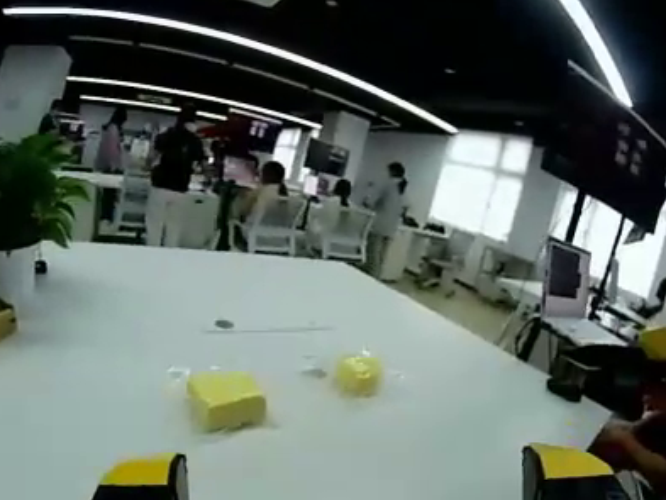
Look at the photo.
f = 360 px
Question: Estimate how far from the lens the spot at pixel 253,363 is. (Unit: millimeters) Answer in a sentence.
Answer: From where the picture was taken, the spot at pixel 253,363 is about 573 millimeters away.

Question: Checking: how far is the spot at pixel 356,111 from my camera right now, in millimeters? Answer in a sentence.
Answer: The range from the camera to the spot at pixel 356,111 is 6230 millimeters.

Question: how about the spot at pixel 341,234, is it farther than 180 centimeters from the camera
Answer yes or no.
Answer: yes

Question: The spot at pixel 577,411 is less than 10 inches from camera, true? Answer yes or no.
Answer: no

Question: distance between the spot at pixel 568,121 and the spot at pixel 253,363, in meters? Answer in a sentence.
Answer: The real-world distance between the spot at pixel 568,121 and the spot at pixel 253,363 is approximately 0.977 meters.

